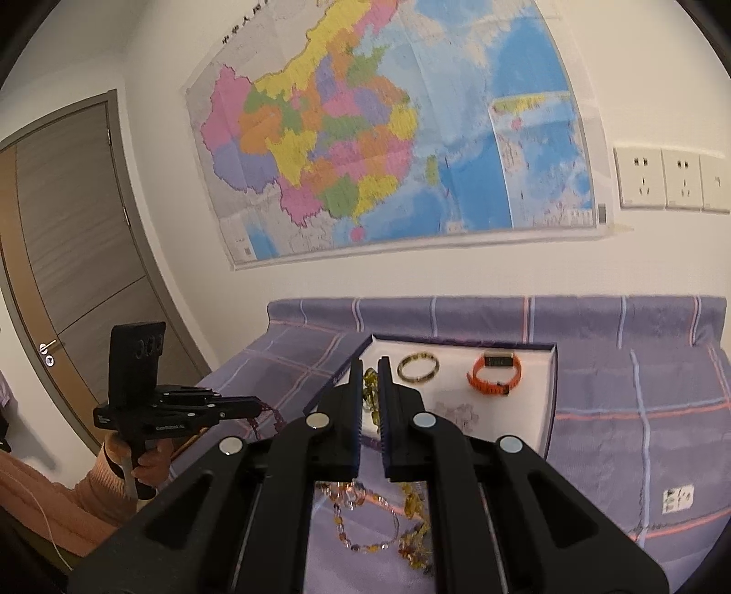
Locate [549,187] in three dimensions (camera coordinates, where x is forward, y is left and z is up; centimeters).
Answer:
(31.3, -25.4, 15.0)

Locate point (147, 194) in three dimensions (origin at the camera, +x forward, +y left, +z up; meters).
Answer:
(1.048, 1.136, 0.513)

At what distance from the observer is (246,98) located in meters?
0.49

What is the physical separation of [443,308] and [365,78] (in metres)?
0.42

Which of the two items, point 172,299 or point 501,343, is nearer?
point 501,343

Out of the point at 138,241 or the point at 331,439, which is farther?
the point at 138,241

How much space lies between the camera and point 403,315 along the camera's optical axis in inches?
20.82

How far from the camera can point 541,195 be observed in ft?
1.06

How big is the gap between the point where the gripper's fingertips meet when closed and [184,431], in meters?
0.18

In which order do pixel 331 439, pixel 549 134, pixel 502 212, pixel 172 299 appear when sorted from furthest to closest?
pixel 172 299 → pixel 502 212 → pixel 549 134 → pixel 331 439

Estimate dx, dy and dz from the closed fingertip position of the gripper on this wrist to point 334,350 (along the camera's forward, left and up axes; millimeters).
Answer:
(384, 63, -67)

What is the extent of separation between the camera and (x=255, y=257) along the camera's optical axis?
742mm

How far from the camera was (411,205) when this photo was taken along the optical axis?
44.1 cm

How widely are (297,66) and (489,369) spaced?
24.44 inches

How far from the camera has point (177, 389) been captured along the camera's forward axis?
25.4cm

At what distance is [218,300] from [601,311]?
1.21 metres

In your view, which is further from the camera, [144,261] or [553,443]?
[144,261]

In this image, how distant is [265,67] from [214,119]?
9.81 inches

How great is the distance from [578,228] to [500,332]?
21.4 centimetres

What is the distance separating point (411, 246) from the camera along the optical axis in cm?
47.9

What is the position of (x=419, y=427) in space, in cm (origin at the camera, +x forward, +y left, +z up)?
(7.2, -1.4, -3.7)

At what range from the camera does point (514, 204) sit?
1.159 feet

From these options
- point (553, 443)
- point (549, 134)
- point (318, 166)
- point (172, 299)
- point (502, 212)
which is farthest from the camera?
point (172, 299)

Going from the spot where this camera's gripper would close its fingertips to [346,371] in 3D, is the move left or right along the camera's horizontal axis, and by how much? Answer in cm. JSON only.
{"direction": "left", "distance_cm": 3.5}

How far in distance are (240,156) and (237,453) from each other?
711mm

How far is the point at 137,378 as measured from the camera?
0.19 meters

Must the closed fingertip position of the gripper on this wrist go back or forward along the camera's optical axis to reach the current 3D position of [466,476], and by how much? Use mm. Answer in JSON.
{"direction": "back", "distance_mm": 79}
